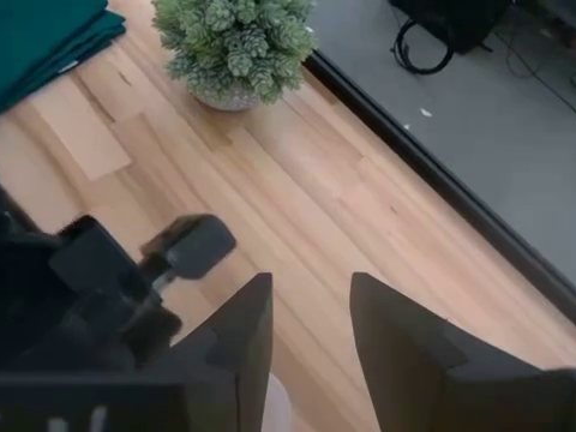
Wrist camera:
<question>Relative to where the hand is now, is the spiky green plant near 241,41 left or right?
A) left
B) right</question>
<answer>A)</answer>
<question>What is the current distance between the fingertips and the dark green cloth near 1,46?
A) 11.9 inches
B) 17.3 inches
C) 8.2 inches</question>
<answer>B)</answer>
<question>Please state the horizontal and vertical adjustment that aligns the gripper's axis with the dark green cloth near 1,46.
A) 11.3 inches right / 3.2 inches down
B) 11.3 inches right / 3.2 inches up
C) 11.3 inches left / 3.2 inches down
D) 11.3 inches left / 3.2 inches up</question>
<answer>D)</answer>
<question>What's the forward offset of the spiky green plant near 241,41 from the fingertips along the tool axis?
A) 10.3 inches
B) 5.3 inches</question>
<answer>A)</answer>
